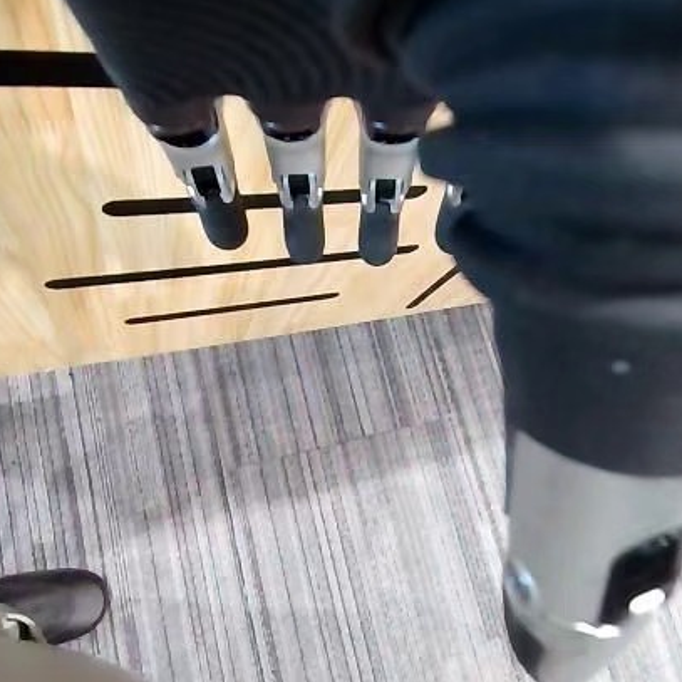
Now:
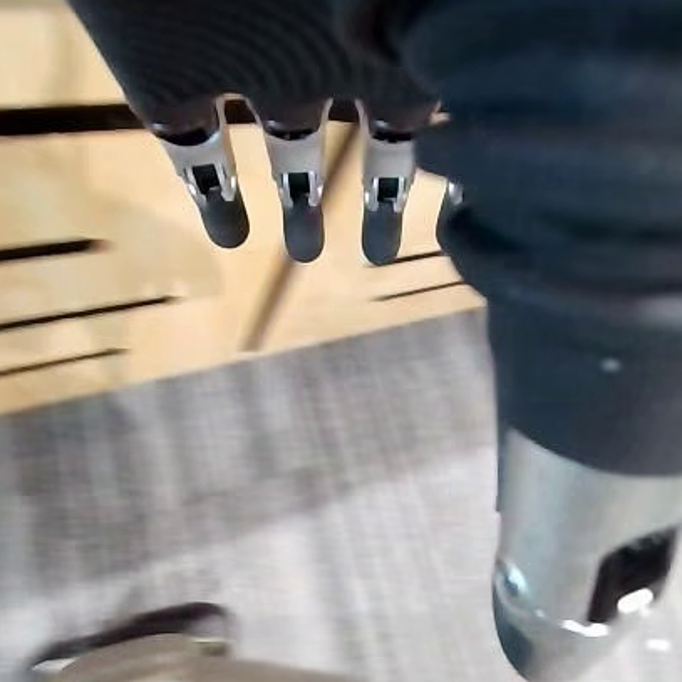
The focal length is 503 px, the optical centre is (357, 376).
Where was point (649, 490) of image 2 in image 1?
on the gripper
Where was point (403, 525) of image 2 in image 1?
[499, 484]
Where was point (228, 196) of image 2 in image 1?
on the gripper
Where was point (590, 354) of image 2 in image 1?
on the gripper
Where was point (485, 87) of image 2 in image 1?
on the gripper
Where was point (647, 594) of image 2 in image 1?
on the gripper
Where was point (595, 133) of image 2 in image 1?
on the gripper
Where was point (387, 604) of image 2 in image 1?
[488, 551]
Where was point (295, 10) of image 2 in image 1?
on the gripper
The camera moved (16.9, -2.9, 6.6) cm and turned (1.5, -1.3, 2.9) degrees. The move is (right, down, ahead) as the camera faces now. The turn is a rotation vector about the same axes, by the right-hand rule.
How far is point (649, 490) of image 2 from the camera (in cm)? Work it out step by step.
Same point in image 1: it moves with the camera, so can't triangulate
Depth ≈ 7.0 cm
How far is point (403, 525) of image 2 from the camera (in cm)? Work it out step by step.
Same point in image 1: (499, 484)
Lens distortion: small
With the camera's turn undone = (499, 484) rotated by (-1.5, 1.3, -2.9) degrees = (518, 491)
Disparity in x = 518 − 403 = 115 px
Pixels from centre = 518 − 357 = 161 px
Depth = (focal length × move right − pixels from centre × move ahead) ÷ disparity = (503 × 16.9 − 161 × 6.6) ÷ 115 = (8500.7 − 1062.6) ÷ 115 = 7438.1 ÷ 115 = 64.7 cm
